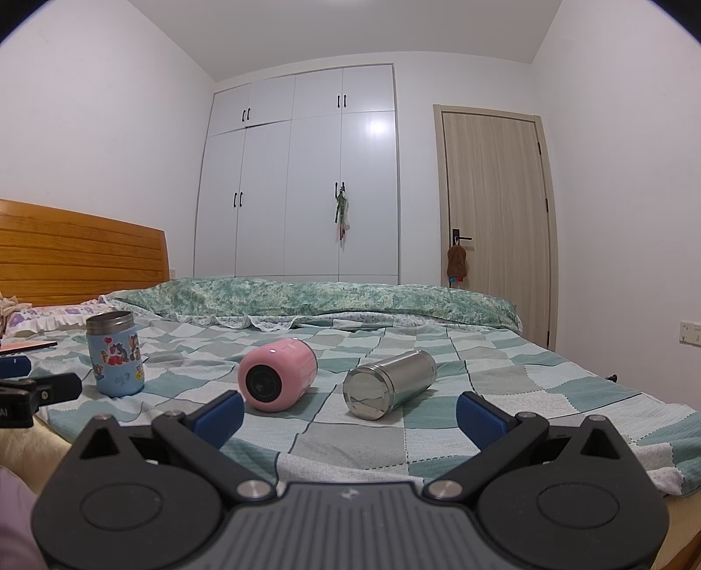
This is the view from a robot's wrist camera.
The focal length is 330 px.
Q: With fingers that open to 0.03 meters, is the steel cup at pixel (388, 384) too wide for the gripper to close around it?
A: Yep.
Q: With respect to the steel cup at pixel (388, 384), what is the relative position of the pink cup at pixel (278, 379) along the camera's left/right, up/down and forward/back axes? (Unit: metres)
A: 0.123 to the left, then 0.001 up, then 0.014 forward
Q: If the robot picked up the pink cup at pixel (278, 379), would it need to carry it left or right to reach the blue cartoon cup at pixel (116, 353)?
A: left
